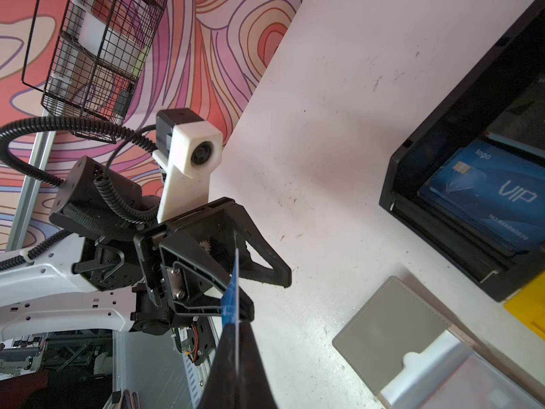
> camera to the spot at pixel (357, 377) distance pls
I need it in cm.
About 28.2 cm.
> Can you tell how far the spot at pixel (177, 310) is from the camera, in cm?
17.5 cm from the camera.
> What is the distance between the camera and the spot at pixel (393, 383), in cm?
Around 25.2 cm.
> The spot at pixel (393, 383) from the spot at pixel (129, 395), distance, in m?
My estimate is 0.685 m.
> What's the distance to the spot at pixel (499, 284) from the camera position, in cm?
Looks like 20.0 cm.
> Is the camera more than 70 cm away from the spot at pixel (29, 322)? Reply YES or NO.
NO
